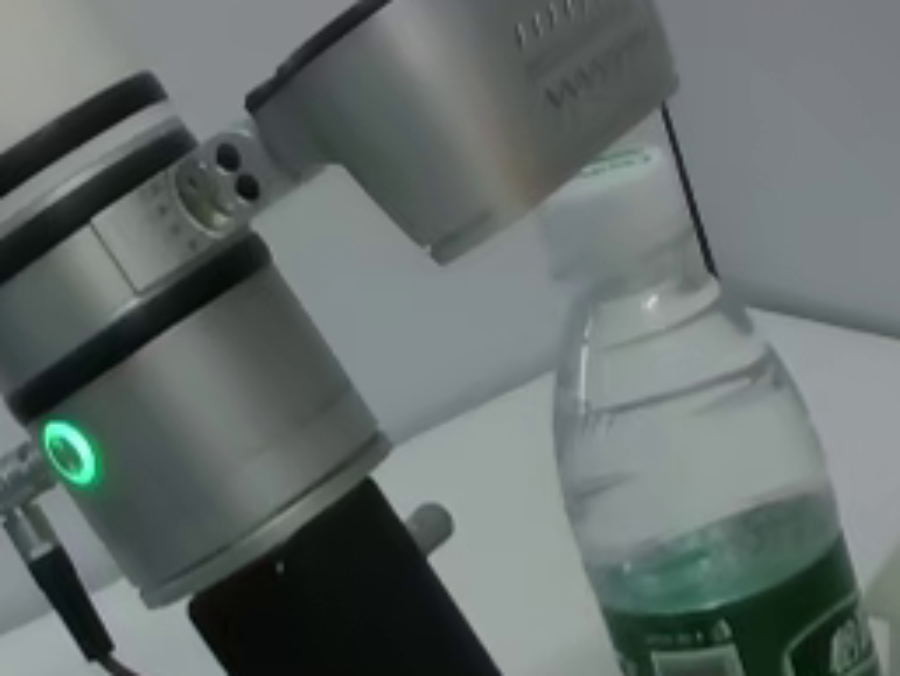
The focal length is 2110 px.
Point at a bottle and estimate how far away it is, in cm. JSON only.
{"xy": [698, 495], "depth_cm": 47.1}
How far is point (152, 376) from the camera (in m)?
0.361
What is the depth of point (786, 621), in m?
0.479
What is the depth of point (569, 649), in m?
0.679
